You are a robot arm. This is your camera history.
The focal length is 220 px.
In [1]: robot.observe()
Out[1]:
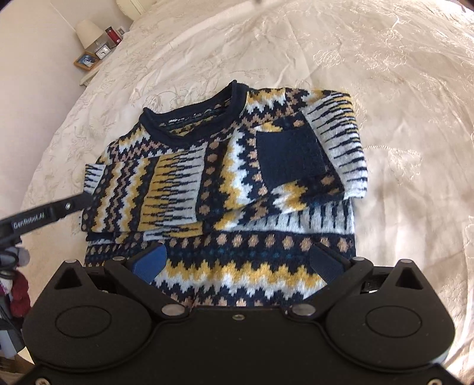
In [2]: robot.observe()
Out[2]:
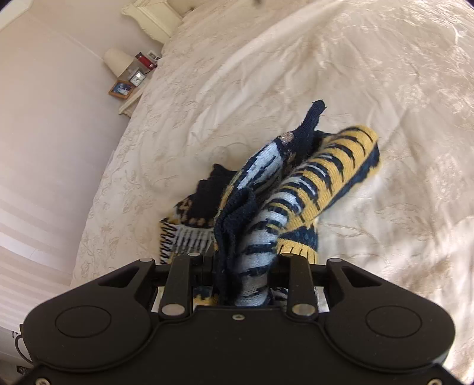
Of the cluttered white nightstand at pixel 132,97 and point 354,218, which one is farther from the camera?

The cluttered white nightstand at pixel 132,97

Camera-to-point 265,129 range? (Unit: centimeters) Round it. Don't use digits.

Thirty-five centimetres

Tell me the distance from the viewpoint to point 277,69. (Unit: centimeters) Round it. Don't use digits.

Forty-two centimetres

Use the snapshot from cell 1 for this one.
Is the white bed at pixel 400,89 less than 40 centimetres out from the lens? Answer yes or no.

Yes

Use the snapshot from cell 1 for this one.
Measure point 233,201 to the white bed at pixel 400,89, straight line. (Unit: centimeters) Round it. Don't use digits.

Twenty-seven centimetres

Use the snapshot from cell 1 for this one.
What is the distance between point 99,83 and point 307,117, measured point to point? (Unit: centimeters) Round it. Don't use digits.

Eighty-two centimetres

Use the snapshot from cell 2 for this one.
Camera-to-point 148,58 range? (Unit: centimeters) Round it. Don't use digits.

One hundred thirty-seven centimetres

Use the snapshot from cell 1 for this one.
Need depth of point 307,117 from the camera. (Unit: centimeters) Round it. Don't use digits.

Twenty-five centimetres

